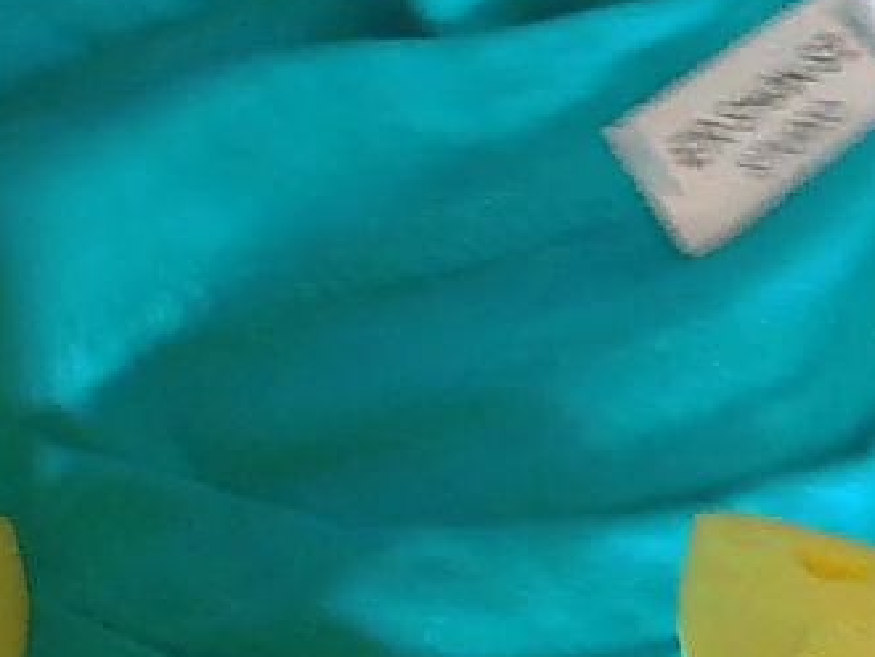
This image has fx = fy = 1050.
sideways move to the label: Right: 47 mm.
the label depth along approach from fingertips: 39 mm.
